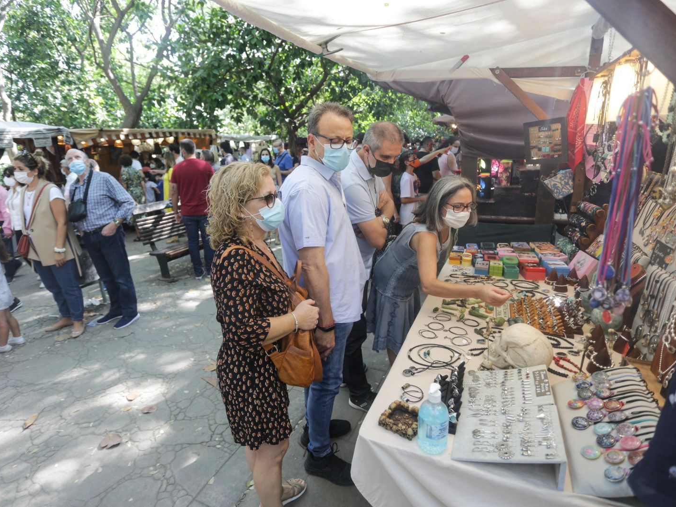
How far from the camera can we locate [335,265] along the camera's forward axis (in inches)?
82.1

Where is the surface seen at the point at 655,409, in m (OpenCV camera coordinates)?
(1.04, 0.51, 1.30)

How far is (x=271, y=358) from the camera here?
1.67m

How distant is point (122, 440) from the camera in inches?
106

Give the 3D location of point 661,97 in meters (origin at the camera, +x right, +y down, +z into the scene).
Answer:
(1.86, -0.90, 2.30)

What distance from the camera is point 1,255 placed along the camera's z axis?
396 centimetres

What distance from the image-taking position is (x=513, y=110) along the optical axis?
4305 millimetres

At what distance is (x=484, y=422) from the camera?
141 cm

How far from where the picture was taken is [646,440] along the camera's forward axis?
1.20 meters

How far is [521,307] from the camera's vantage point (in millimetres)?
2470

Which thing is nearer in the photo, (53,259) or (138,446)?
(138,446)

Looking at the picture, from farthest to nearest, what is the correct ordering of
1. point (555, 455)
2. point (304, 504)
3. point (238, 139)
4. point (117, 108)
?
point (238, 139)
point (117, 108)
point (304, 504)
point (555, 455)

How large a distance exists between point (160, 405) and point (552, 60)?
474cm

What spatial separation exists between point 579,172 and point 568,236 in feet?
2.39

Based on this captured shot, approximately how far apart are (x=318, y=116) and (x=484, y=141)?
10.1 feet

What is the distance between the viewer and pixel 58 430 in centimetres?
280

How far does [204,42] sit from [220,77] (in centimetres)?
110

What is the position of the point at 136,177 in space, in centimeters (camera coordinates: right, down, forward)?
(-485, -184, 903)

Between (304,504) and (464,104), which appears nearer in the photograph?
(304,504)

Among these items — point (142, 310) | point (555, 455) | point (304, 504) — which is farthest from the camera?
point (142, 310)

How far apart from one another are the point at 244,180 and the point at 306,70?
8.44 metres

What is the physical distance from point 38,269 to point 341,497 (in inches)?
161

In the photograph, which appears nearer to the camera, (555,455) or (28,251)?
(555,455)
